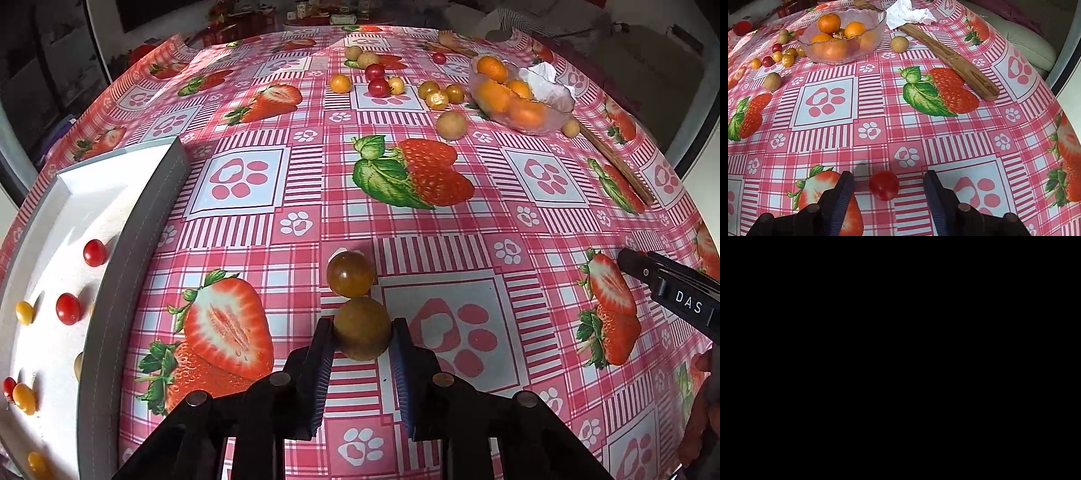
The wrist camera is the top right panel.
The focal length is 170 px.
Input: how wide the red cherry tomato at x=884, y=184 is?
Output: Approximately 2.1cm.
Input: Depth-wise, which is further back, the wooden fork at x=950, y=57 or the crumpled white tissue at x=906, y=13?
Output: The crumpled white tissue.
